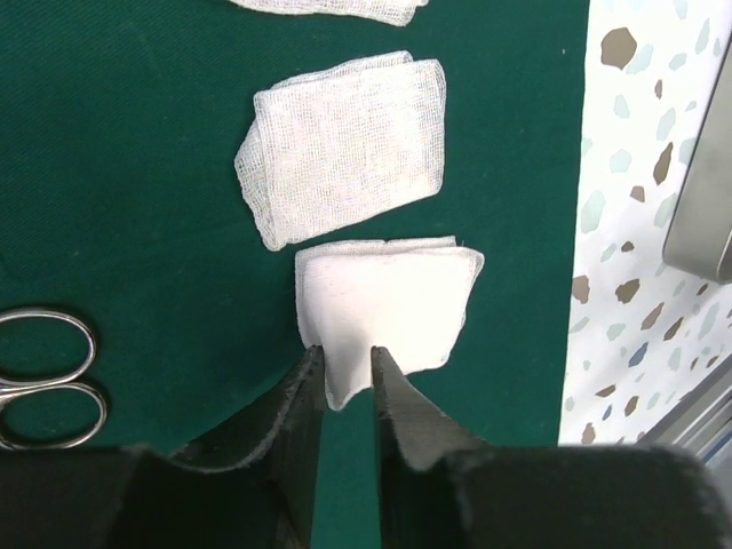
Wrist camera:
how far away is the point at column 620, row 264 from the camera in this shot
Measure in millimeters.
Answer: 235
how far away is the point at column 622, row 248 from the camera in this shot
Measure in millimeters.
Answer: 231
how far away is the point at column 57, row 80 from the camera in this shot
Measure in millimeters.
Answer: 107
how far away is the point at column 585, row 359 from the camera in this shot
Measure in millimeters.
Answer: 252
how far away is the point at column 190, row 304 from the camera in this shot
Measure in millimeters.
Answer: 140
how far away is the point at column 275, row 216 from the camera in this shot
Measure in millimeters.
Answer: 141
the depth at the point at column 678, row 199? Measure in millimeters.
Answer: 239
